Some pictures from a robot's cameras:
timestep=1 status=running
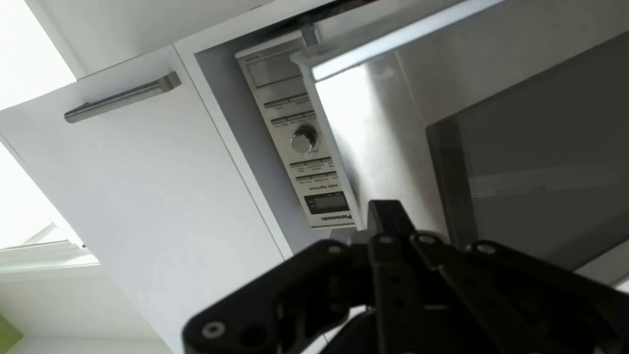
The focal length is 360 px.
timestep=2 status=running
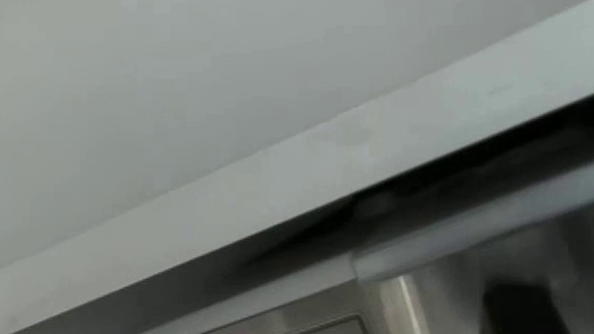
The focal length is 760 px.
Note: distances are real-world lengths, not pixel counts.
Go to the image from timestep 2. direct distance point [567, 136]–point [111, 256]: 0.13 meters
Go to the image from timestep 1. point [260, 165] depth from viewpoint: 0.49 meters
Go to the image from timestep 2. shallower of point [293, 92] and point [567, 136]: Point [567, 136]
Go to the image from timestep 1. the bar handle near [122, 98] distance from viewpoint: 0.43 meters
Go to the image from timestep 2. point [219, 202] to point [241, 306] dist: 0.03 meters
